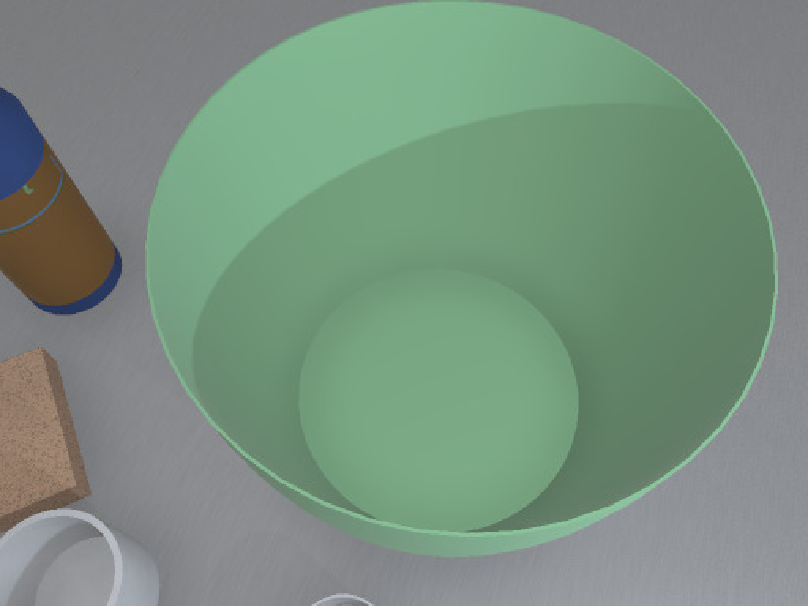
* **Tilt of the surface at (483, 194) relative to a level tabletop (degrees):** 77 degrees
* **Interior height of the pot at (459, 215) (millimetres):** 200 mm
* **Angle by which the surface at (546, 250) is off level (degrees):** 74 degrees
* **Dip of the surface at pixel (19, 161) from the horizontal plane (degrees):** 90 degrees
